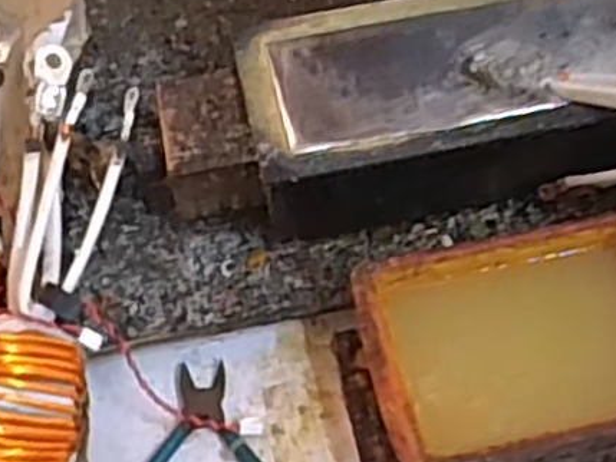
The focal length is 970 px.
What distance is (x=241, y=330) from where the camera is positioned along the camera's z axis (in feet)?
2.067

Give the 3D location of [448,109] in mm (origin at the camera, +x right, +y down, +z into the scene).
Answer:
(91, -79, 618)

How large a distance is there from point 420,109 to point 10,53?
307 mm

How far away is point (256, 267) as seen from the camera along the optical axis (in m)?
0.657

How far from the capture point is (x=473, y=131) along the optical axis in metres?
0.608

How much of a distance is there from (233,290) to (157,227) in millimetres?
79

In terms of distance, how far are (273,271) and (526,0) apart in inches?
10.38

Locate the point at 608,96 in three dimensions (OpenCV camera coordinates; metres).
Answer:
(0.186, -0.083, 0.593)

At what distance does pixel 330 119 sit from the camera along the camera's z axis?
2.050 feet

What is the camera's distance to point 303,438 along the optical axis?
59.0cm

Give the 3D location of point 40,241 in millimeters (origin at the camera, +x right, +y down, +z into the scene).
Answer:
(-160, 6, 588)

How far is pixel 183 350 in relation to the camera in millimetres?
625

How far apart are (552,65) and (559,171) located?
0.071 m

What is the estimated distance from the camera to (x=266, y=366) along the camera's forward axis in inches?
24.34

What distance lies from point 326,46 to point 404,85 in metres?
0.066

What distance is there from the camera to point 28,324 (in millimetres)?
558

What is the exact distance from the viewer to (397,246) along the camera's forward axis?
0.666 metres

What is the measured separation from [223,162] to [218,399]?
0.484ft
